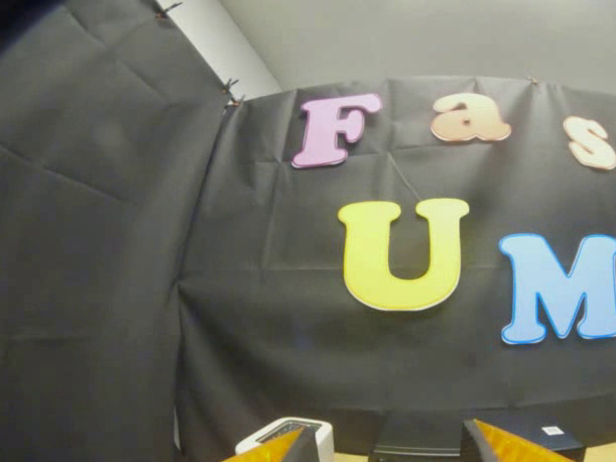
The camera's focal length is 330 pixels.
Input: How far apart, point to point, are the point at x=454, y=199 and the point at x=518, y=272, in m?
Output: The distance is about 0.29 m.
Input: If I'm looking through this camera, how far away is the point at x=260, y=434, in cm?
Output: Its depth is about 50 cm.
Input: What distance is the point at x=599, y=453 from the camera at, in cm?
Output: Depth: 34 cm.
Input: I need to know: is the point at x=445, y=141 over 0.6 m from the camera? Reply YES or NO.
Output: YES
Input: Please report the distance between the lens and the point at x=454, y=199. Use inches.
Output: About 32 in.
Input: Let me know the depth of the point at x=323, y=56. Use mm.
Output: That's 2437 mm.
